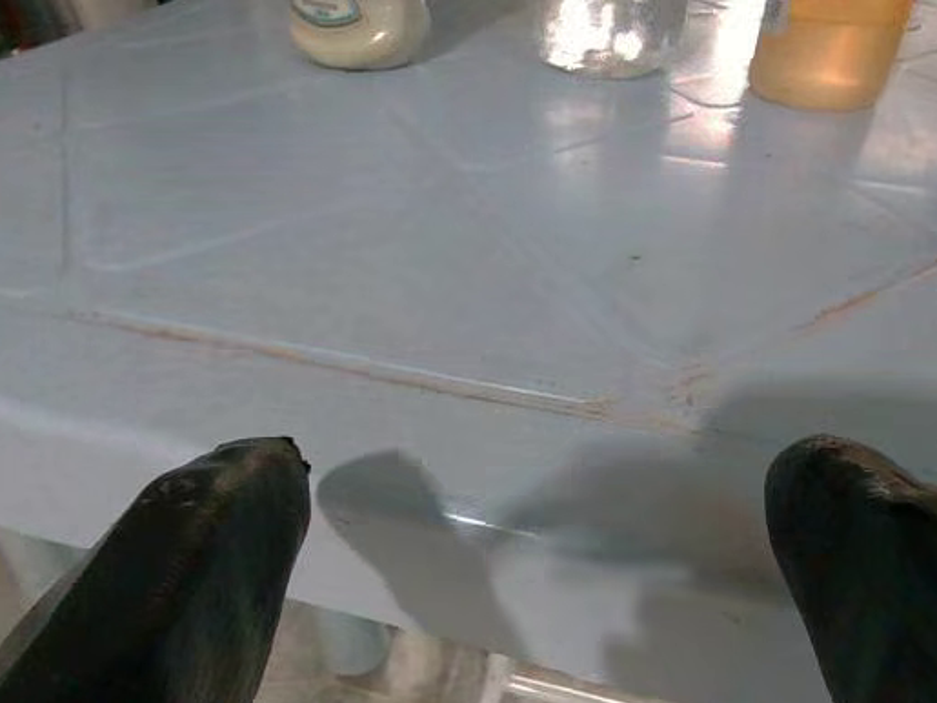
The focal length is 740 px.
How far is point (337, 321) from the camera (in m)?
0.168
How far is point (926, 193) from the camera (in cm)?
22.6
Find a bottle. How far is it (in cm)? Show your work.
Pixel: (826, 53)
Opposite edges: (754, 55), (896, 55)
Span in the image = 896 − 754 = 142 px
Real span ≈ 5.1 cm
Distance from the camera = focal length × real span / span in the image = 740 × 5.1 / 142 = 26.6 cm
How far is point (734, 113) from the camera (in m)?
0.278
